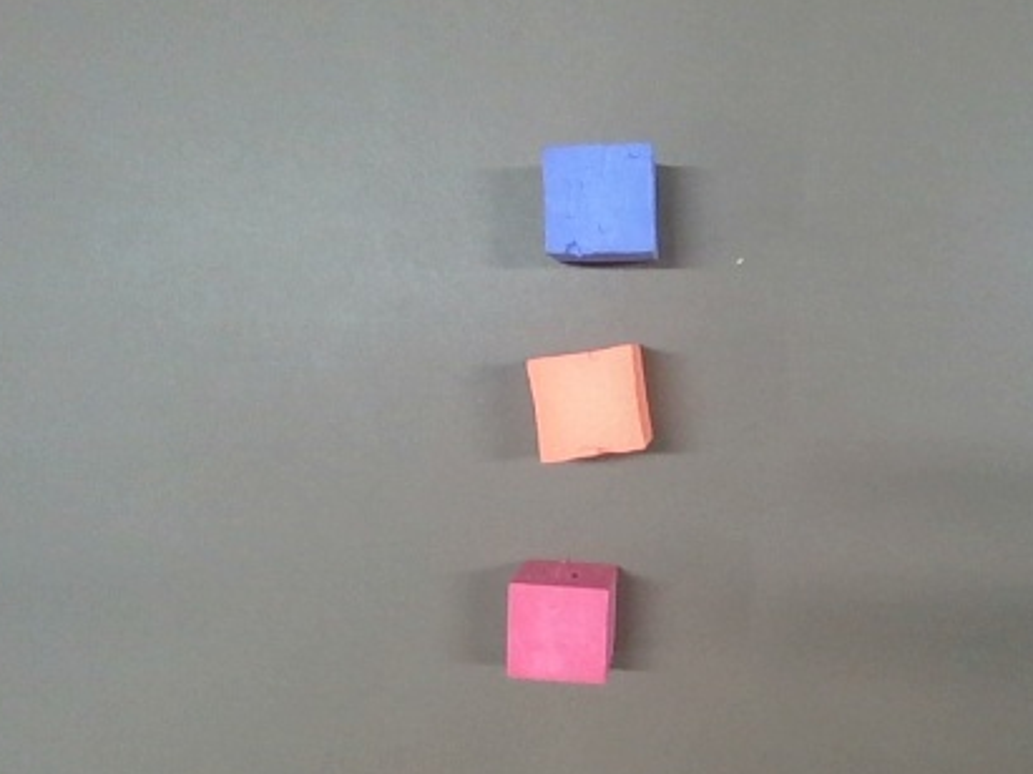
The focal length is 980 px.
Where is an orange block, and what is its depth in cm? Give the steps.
Position in the image: (591, 413)
Opposite edges: (535, 410), (645, 396)
Span in the image = √((645 - 535)² + (410 - 396)²) = 111 px
Physical span ≈ 6.3 cm
Depth = focal length · physical span / span in the image = 980 · 6.3 / 111 = 55.6 cm
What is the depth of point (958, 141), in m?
0.581
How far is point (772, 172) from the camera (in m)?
0.587
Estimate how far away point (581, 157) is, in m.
0.536
